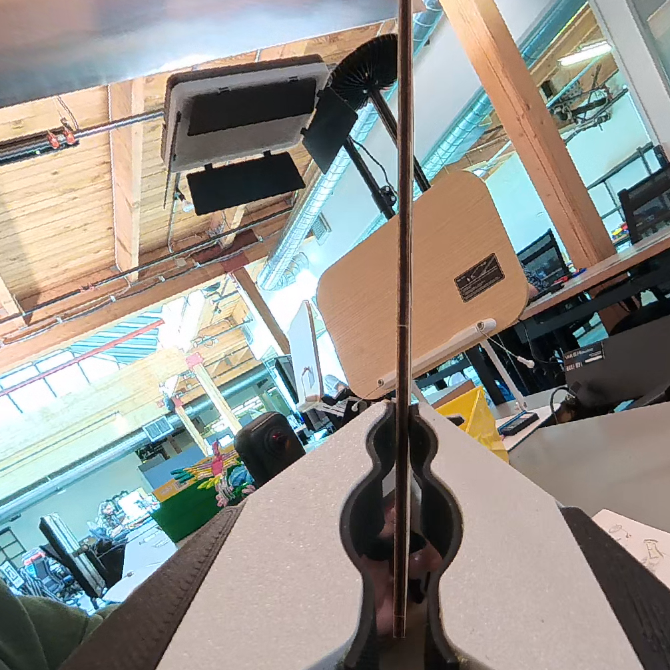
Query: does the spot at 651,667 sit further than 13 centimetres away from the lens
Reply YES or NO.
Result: NO
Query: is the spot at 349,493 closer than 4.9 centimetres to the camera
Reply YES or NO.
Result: NO
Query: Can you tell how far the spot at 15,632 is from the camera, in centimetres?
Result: 37.2 centimetres
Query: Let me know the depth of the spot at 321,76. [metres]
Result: 1.028 metres
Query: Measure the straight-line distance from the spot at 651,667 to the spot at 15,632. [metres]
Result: 0.446 metres
